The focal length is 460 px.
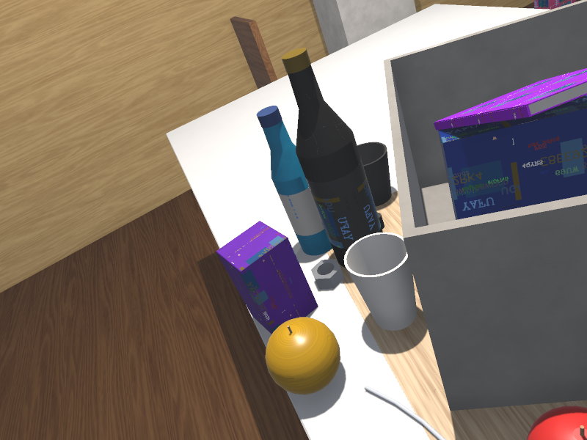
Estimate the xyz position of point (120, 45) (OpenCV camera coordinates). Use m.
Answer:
(-0.928, -0.939, 2.491)

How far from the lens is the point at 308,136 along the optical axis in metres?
0.554

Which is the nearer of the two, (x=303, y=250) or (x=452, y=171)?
(x=452, y=171)

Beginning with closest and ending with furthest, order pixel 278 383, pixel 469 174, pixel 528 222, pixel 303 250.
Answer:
pixel 528 222 < pixel 278 383 < pixel 469 174 < pixel 303 250

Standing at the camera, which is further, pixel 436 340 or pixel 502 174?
pixel 502 174

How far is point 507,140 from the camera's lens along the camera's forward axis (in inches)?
19.93

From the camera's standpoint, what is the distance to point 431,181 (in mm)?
745

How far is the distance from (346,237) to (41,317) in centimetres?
222.4

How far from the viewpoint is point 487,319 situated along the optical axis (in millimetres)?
370

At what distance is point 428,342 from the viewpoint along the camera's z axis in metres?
0.519

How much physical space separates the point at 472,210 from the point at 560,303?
211mm

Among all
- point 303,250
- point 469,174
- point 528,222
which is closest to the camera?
point 528,222

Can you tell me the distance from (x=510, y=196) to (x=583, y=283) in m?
0.212

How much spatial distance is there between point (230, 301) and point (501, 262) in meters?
1.681

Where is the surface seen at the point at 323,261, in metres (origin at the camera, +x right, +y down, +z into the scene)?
(0.043, 0.059, 0.662)

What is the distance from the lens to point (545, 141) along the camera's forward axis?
19.66 inches

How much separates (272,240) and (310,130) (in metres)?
0.139

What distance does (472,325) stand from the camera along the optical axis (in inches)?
14.81

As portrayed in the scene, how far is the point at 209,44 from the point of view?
8.806 feet

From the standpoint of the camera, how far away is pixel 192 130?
1.403 meters

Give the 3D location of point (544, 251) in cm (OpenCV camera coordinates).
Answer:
(17.5, 2.2, 32.4)

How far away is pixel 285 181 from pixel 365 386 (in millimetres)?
286

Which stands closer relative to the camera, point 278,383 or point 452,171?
point 278,383
